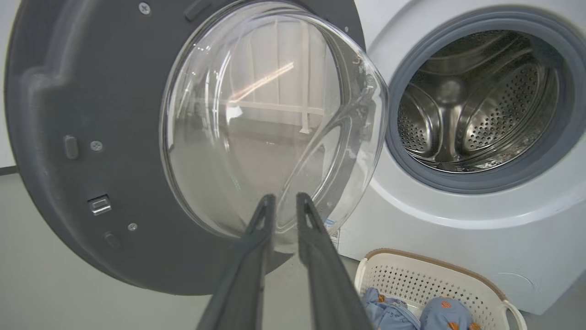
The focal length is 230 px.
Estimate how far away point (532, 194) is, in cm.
40.8
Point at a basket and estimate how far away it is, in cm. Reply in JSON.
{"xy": [425, 275], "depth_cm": 52.2}
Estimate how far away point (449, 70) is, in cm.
63.1
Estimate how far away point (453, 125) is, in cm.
68.9
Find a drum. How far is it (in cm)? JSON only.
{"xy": [471, 101], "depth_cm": 63.8}
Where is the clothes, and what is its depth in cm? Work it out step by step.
Pixel: (439, 316)
Endpoints: (421, 313), (470, 313)
Span in the image = 470 - 421 = 49 px
Physical span ≈ 9.6 cm
Distance = focal length * physical span / span in the image = 230 * 9.6 / 49 = 45.1 cm
